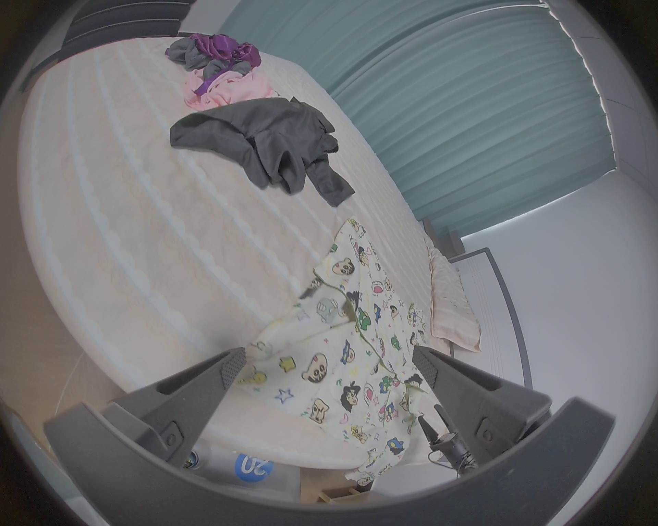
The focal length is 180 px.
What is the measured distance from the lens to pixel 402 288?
598 mm

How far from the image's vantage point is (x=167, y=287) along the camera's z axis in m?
0.153

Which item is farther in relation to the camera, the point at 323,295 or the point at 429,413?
the point at 429,413

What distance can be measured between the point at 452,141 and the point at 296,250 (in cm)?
157.2

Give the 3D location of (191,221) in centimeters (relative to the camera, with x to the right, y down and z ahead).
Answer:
(-17.8, -5.4, 19.2)

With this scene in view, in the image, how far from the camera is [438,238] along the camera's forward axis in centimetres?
166.9

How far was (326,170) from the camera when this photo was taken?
45.0 cm

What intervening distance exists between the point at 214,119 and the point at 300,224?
0.241 metres

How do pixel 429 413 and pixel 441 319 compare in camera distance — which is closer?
pixel 429 413

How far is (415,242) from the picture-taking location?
3.207 ft

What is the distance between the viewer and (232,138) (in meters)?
0.232

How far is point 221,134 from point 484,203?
1.934 metres

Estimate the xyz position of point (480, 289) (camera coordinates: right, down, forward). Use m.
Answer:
(1.080, 0.190, 1.010)

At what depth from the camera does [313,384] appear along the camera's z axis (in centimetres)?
21.1

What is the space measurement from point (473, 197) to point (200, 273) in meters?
1.908

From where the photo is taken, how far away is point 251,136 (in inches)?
10.18

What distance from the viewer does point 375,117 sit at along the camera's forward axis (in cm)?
114.5

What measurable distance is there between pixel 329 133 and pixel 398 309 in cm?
54.1

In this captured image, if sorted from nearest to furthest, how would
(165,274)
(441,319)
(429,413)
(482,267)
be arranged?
(165,274), (429,413), (441,319), (482,267)

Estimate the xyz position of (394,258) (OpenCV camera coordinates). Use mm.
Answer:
(247, -17, 634)

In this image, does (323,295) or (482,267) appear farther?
(482,267)

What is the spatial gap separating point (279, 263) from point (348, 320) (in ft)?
0.537

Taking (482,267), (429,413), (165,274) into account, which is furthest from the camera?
(482,267)
